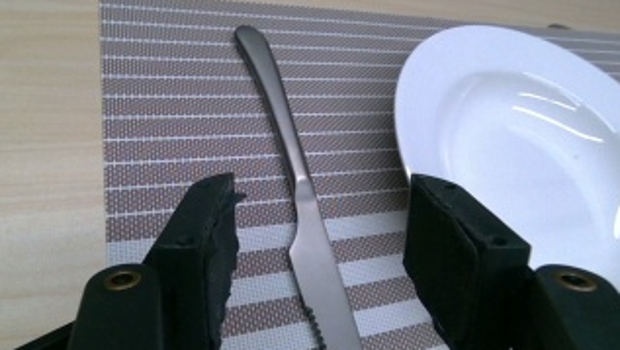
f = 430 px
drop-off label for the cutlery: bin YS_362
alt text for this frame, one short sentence A wrist camera looks down past black gripper jaws at a tabletop place setting.
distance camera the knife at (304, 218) 8.0 inches
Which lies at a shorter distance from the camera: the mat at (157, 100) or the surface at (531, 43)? The mat at (157, 100)
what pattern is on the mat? woven stripes
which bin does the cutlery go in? The cutlery goes in bin YS_362.
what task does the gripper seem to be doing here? It looks like it's setting or clearing a table, with the jaws around a knife.
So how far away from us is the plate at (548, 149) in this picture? 11.0 inches
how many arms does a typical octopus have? eight
